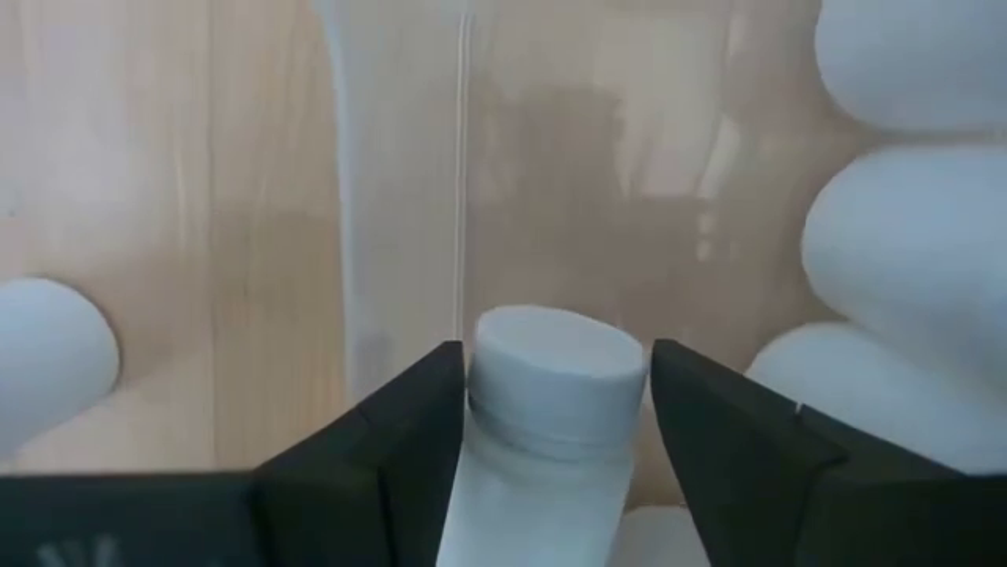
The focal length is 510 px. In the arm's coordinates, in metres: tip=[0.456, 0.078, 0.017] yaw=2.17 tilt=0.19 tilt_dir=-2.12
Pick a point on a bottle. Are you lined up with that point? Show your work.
Bottle: pixel (549, 418)
Spot straight below the gripper: (552, 370)
Offset right in the image ≈ 0.000 m
Offset up in the image ≈ -0.004 m
Image right, in the arm's axes = (cos(yaw), sin(yaw)) = (cos(2.17), sin(2.17)) = (-0.564, 0.826)
Image up, in the arm's axes = (-sin(yaw), cos(yaw)) = (-0.826, -0.564)
Move = offset right · image right + offset up · image up = 0.000 · (-0.564, 0.826) + (-0.004) · (-0.826, -0.564) = (0.003, 0.002) m
Goal = tip + move = (0.456, 0.078) + (0.003, 0.002) = (0.459, 0.080) m
Distance to move = √(0.003² + 0.002²) = 0.004 m
Lined up (within 0.02 m)? 0.004 < 0.02, so yes
